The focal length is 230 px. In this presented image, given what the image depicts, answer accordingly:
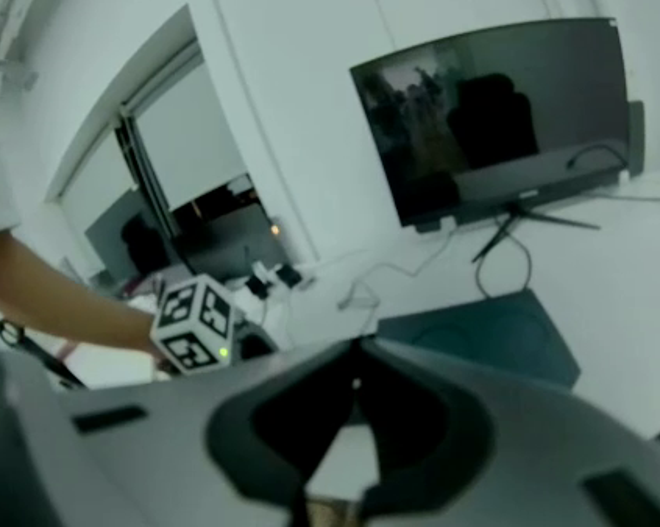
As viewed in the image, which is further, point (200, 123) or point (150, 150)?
point (150, 150)

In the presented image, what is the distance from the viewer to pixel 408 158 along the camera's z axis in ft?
1.42

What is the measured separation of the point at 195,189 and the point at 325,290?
2.868ft

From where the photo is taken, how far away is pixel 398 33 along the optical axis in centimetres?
44.3

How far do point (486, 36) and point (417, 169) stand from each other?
0.970ft

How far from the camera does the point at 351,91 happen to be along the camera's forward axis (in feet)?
1.83

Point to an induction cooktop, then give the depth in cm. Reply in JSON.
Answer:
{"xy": [484, 336], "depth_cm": 26.1}

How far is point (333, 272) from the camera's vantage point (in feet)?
2.28

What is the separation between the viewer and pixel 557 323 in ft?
0.88

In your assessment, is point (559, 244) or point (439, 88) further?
point (559, 244)

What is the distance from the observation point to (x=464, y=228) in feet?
1.94

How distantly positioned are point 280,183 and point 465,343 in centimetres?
68.1

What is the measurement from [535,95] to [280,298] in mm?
781

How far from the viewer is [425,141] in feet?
1.31

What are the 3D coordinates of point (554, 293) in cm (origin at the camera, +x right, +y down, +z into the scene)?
(38.3, 6.8, 30.7)

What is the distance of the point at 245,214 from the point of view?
74.1cm

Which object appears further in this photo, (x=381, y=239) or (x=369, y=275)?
(x=381, y=239)

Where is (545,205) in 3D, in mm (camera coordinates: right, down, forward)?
(584, -142, 476)
